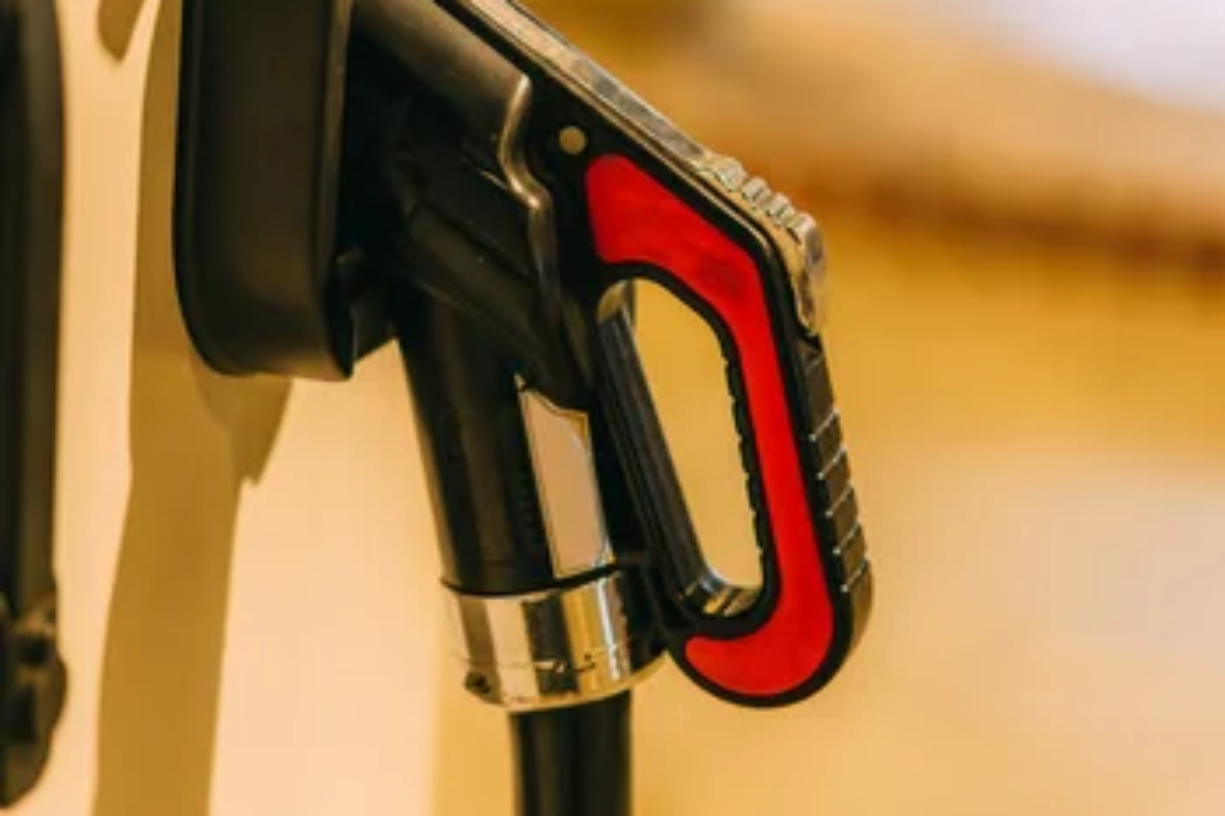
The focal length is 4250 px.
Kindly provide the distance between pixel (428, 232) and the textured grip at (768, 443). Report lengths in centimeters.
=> 12 cm
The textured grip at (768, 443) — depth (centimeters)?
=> 120 cm
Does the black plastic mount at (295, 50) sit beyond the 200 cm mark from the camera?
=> No
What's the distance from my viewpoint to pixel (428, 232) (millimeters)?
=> 1165 mm
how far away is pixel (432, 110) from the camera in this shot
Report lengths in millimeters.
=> 1158 mm
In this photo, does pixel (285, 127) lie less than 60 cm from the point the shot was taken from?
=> No
